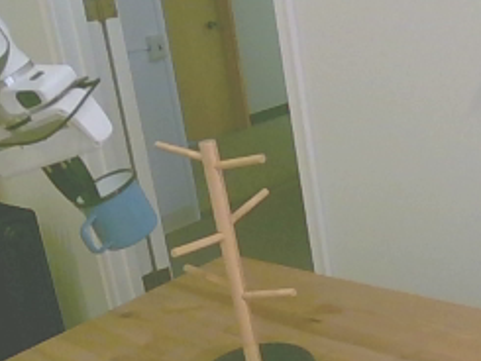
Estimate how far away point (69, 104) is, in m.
0.935
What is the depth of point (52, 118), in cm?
95.9
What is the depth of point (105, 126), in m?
0.967
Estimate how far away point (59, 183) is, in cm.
103.0
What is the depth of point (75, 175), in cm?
101.4
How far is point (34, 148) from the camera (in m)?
0.995
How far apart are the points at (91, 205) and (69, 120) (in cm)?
14.1
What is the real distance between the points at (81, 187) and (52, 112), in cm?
12.3
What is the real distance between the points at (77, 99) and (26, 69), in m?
0.074
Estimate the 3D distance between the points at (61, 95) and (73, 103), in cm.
1.9
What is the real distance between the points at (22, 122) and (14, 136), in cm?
4.6
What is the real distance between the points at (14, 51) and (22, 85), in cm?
4.7
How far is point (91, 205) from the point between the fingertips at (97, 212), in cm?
2.4
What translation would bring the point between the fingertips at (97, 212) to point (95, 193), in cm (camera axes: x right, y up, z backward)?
0.1, 2.7, 1.3
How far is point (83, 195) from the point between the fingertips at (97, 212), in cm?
3.9
